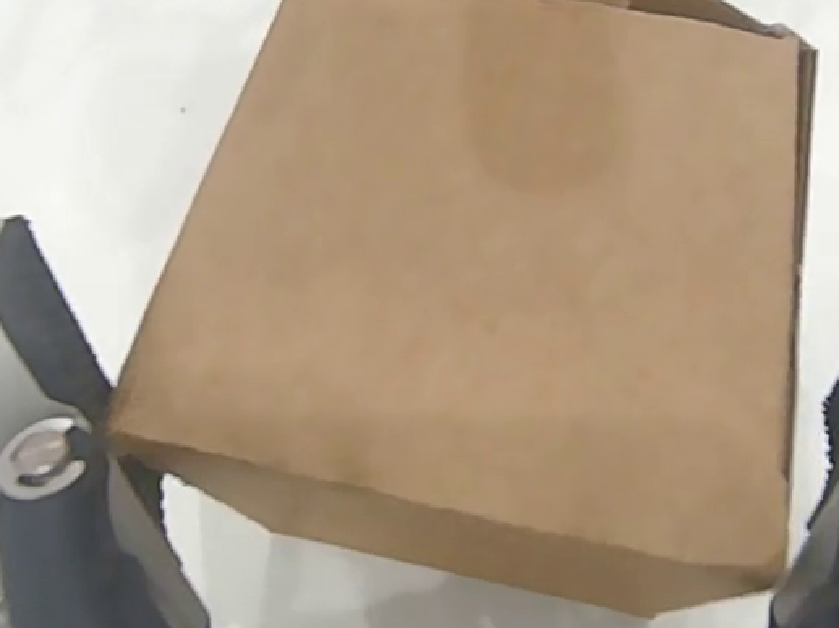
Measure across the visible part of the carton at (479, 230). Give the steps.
Real size ≈ 7.5 cm
Opposite edges: (207, 167), (797, 304)
Size in the image = √((797 - 207)² + (304 - 167)²) = 606 px
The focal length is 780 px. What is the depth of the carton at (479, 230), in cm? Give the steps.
Distance from the camera = focal length · real size / size in the image = 780 · 7.5 / 606 = 9.7 cm
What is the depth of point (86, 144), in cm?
20.8
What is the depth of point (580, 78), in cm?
10.4
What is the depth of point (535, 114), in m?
0.10
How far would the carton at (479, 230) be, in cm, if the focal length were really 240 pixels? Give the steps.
Distance from the camera = focal length · real size / size in the image = 240 · 7.5 / 606 = 3.0 cm
